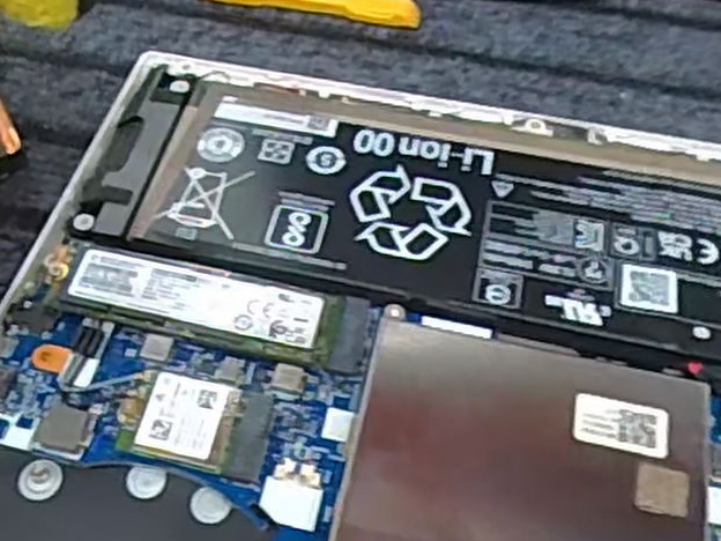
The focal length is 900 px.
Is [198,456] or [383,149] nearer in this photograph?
[198,456]

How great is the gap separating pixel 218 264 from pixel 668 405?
0.115 metres

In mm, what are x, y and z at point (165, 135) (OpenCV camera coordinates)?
(-58, -40, 261)

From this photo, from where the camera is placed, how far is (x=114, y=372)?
220mm

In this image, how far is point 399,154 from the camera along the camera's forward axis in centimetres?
26.0

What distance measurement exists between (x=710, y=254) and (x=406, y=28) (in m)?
0.134

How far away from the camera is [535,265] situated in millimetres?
239

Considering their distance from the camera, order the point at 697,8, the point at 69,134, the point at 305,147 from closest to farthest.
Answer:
the point at 305,147 → the point at 69,134 → the point at 697,8

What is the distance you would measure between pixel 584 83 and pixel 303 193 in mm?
116

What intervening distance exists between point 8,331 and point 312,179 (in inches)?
3.63

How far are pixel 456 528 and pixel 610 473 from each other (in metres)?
0.038

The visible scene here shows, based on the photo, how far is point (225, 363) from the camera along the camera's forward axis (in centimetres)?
22.2

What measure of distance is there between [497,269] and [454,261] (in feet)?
0.036

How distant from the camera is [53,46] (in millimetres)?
311

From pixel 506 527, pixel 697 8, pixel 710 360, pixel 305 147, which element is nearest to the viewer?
pixel 506 527

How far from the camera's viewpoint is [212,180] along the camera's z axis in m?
0.251

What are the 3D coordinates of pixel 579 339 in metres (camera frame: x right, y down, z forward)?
(0.054, 0.017, 0.229)

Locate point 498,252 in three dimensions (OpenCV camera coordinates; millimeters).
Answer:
(36, -5, 240)

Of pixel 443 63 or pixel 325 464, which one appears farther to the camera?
pixel 443 63

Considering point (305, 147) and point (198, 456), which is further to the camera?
point (305, 147)

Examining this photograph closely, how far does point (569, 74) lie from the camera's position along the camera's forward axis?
31.2 cm

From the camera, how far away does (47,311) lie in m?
0.228

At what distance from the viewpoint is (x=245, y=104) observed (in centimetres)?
27.0
